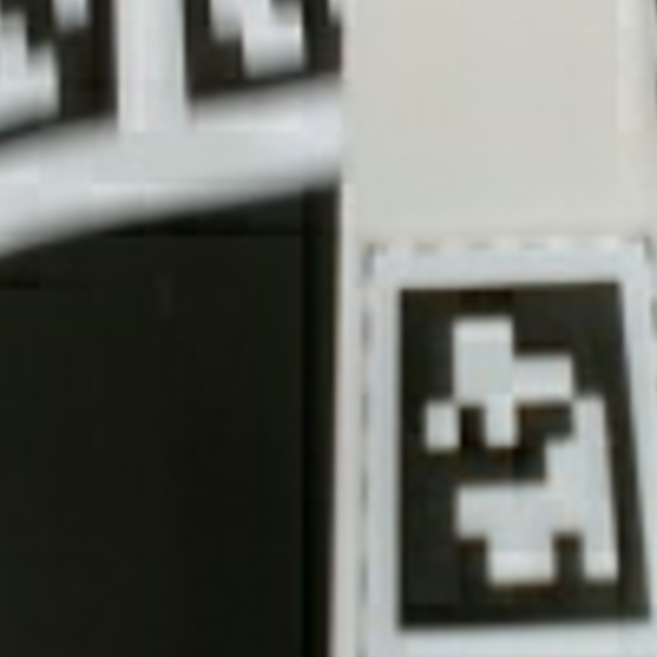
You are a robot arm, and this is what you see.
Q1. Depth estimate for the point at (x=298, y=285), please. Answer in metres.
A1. Maybe 0.202 metres.

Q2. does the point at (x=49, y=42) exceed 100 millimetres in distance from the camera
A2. yes

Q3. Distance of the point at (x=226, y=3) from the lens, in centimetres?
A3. It's about 22.0 centimetres away.

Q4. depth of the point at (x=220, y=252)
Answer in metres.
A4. I'd estimate 0.205 metres.

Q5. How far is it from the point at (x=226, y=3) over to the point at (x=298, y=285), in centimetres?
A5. About 4.1 centimetres.

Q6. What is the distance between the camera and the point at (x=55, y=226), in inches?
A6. 8.2 inches from the camera.

